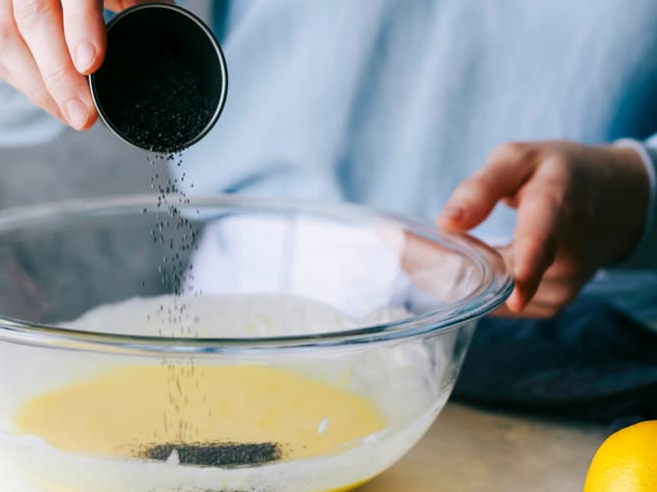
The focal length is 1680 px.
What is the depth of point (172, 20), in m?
0.694
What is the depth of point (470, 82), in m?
0.924
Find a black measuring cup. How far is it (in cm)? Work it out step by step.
Pixel: (160, 78)
Endpoints: (158, 2), (163, 153)
Span in the image = sqrt((163 - 158)**2 + (153 - 2)**2) = 151 px
Real span ~ 6.4 cm
Distance from the camera = focal length * real span / span in the image = 1680 * 6.4 / 151 = 71.2 cm
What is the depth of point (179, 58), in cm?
70.9
